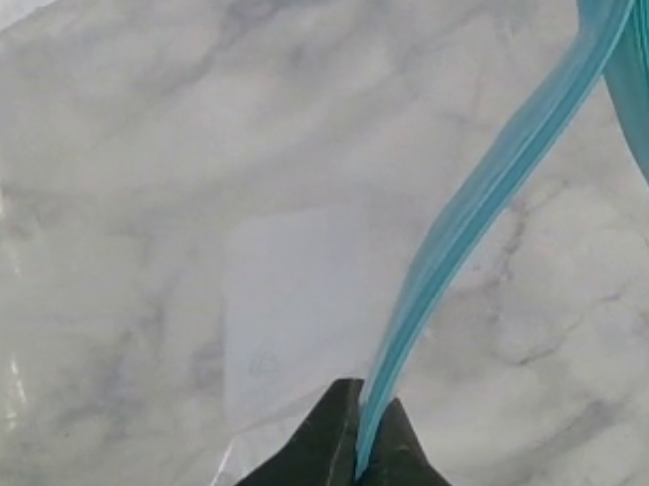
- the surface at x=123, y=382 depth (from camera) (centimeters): 32
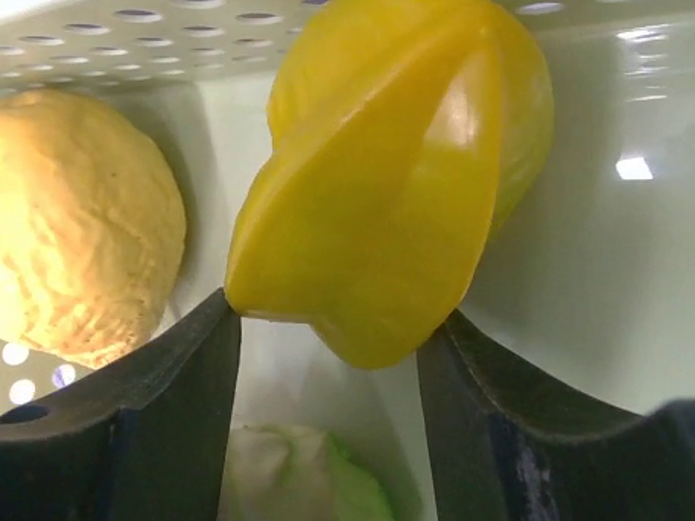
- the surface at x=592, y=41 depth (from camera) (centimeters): 13
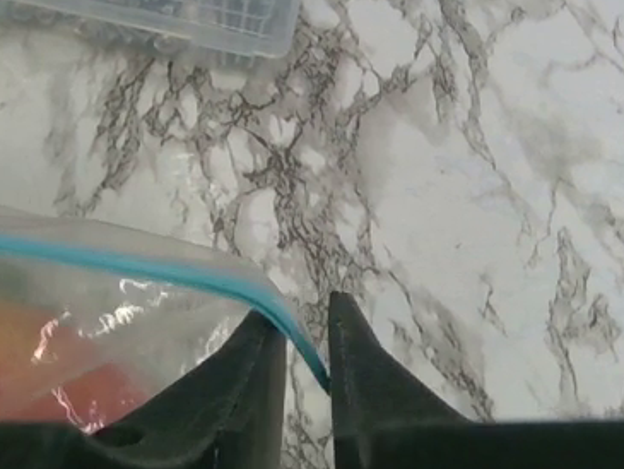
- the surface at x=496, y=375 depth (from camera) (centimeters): 34
